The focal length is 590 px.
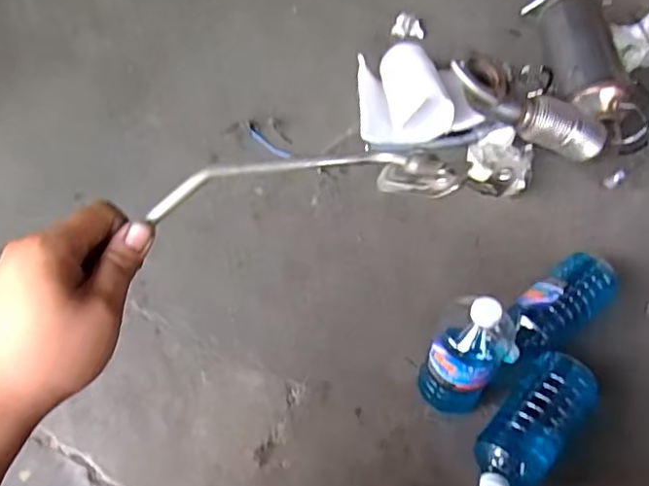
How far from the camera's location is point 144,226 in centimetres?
36.4

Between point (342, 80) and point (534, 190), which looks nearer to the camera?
point (534, 190)

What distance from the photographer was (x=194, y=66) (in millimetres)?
1470

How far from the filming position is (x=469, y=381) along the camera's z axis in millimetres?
830

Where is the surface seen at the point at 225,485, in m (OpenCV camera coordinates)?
(-0.143, 0.349, 0.848)

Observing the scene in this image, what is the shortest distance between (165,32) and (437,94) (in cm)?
79.6

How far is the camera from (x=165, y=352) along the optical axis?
973 millimetres

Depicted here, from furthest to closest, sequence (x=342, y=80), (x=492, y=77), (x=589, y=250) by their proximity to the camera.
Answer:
(x=342, y=80) → (x=589, y=250) → (x=492, y=77)

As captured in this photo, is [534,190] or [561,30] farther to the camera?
[561,30]

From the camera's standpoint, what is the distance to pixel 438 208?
1.225 m

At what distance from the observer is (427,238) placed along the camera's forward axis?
4.020ft

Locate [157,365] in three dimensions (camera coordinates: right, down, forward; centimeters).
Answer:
(-27.6, 20.3, 95.7)

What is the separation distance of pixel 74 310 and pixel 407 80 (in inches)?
42.64

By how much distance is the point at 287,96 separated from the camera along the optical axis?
1443 mm

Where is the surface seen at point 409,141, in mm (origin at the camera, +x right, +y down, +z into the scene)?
(182, -220, 1283)

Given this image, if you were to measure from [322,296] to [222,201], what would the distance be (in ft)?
0.955

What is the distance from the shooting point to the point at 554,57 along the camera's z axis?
4.502 feet

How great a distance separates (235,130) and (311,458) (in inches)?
29.15

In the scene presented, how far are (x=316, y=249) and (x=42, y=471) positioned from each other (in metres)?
0.556

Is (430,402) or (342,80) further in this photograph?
(342,80)

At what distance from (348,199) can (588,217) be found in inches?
18.24

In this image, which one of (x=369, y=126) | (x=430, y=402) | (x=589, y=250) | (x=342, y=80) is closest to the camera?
(x=430, y=402)

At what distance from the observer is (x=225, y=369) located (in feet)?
3.173
